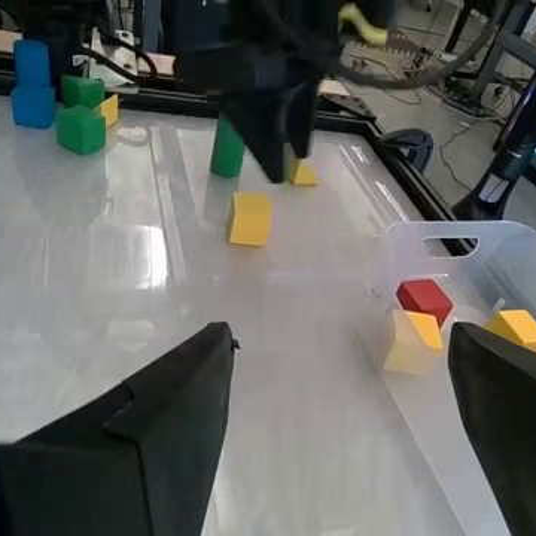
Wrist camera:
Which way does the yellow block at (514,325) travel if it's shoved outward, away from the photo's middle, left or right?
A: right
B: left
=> A: right
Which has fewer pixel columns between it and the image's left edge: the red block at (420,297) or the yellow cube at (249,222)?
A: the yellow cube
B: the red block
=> A: the yellow cube
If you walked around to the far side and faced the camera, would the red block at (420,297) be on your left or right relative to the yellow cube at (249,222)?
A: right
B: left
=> B: left
